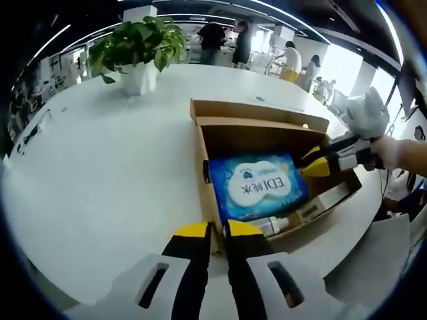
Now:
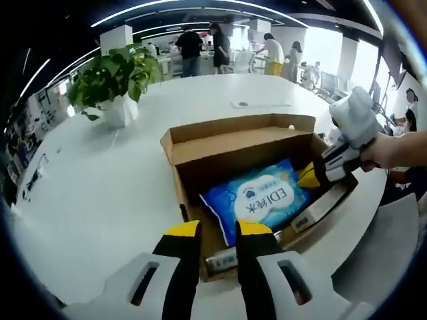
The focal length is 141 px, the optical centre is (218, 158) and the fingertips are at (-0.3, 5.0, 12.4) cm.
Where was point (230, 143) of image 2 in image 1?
[251, 123]
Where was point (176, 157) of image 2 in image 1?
[200, 120]
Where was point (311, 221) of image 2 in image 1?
[320, 209]
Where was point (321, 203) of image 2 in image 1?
[328, 196]
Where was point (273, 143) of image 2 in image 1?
[291, 131]
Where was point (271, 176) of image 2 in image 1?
[271, 163]
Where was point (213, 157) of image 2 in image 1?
[237, 127]
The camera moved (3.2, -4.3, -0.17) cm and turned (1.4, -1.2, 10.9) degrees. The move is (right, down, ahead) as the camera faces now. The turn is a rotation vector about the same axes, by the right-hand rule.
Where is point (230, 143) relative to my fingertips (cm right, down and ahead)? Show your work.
Match in image 1: (251, 123)
Lens distortion: too large to triangulate
Estimated depth ≈ 25.5 cm
Right of the camera = (x - centre x) * depth / focal length = (230 - 218) * 25.5 / 141 = 2.2 cm
Down from the camera = (y - centre y) * depth / focal length = (143 - 158) * 25.5 / 141 = -2.7 cm
Offset = (right, down, depth) - fingertips = (2.2, -2.7, 25.5) - (-0.3, 5.0, 12.4) = (2.5, -7.7, 13.1) cm
Is that point where the fingertips would close? no
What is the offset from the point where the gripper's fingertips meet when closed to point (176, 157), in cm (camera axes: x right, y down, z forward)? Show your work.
Match in image 1: (200, 120)
Lens distortion: small
Without the rotation = (200, 120) rotated by (-1.4, 1.2, -10.9) degrees = (197, 128)
Parallax in y = 128 - 157 = -29 px
Pixels from centre = 128 - 158 = -30 px
Depth = (focal length * move down - pixels from centre * move ahead) / parallax = (141 * (-4.3) - (-30) * (-0.17)) / (-29) = (-606.3 - 5.1) / (-29) = -611.4 / (-29) = 21.1 cm
Right of the camera ≈ -6.5 cm
Down from the camera ≈ -0.2 cm
Offset = (right, down, depth) - fingertips = (-6.5, -0.2, 21.1) - (-0.3, 5.0, 12.4) = (-6.2, -5.2, 8.7) cm
Is that point where the fingertips would close? no
